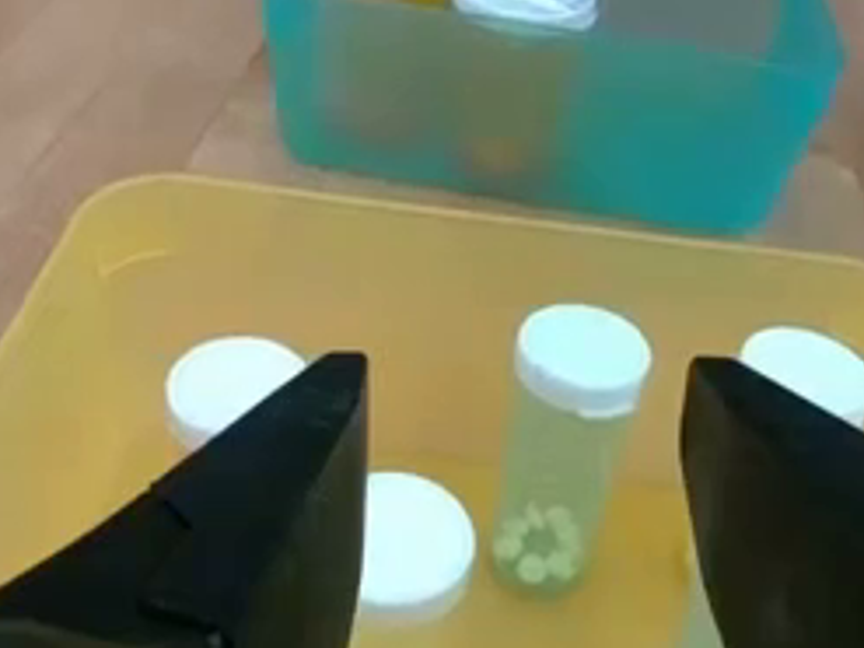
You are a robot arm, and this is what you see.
Question: Swinging the camera to the left, is the yellow bin at (x=194, y=257) lost from view earlier or later than the middle of the current shot?
Answer: Later

Question: If this image were projected onto a see-through screen, is the yellow bin at (x=194, y=257) on the left or right for viewers behind the screen?
Answer: Right

Question: To tow the small bottle at (x=582, y=348) closer to the centre of the photo, which side of it should the rope be tied to, right or left?
Answer: Left

